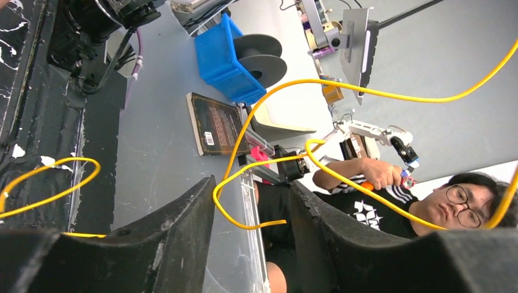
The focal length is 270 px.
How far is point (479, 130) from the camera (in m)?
2.301
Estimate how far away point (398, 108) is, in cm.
253.1
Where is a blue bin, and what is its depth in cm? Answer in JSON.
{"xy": [223, 73], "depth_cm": 67.9}
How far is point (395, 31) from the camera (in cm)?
262.1
